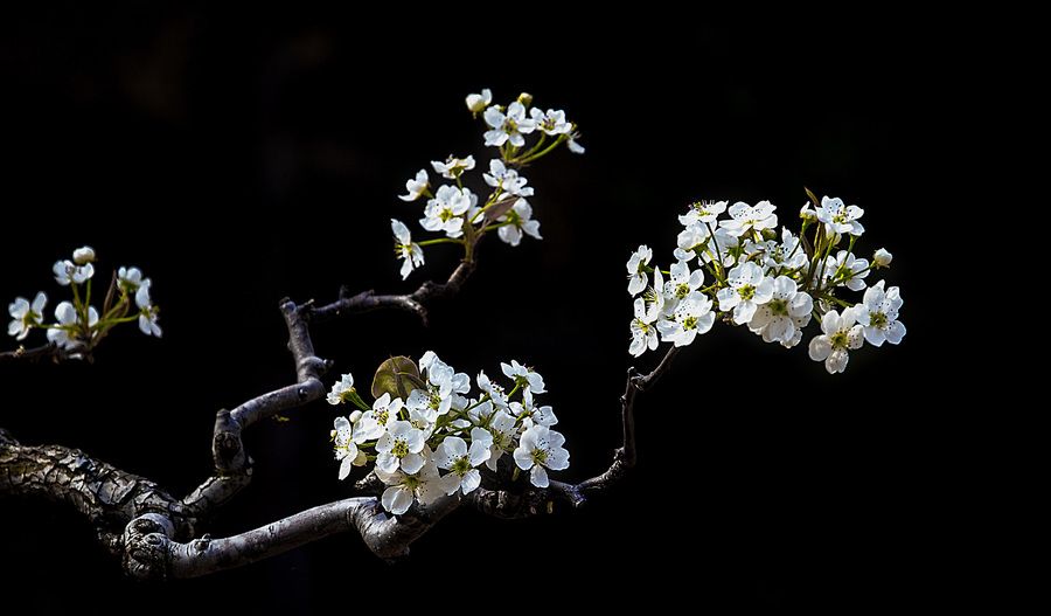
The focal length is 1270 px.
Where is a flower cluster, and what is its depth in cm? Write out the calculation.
Pixel: (765, 282)
Edges: (630, 277), (896, 286)
Size in pixels = √((896 − 630)² + (286 − 277)²) = 266 px
Physical size ≈ 11.3 cm
Distance = focal length × physical size / size in pixels = 1270 × 11.3 / 266 = 54.0 cm
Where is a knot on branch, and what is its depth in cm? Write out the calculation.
Pixel: (147, 546)
Edges: (143, 579), (151, 513)
Size in pixels = √((151 − 143)² + (579 − 513)²) = 66 px
Physical size ≈ 3.4 cm
Distance = focal length × physical size / size in pixels = 1270 × 3.4 / 66 = 65.4 cm
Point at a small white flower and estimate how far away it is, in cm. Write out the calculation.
Pixel: (837, 339)
Edges: (825, 368), (854, 306)
Size in pixels = √((854 − 825)² + (368 − 306)²) = 68 px
Physical size ≈ 2.9 cm
Distance = focal length × physical size / size in pixels = 1270 × 2.9 / 68 = 54.2 cm
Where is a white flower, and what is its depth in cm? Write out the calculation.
Pixel: (410, 486)
Edges: (380, 498), (438, 476)
Size in pixels = √((438 − 380)² + (498 − 476)²) = 62 px
Physical size ≈ 2.7 cm
Distance = focal length × physical size / size in pixels = 1270 × 2.7 / 62 = 55.3 cm
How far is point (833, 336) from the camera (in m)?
0.542
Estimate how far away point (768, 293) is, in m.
0.514
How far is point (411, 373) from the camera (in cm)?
59.0
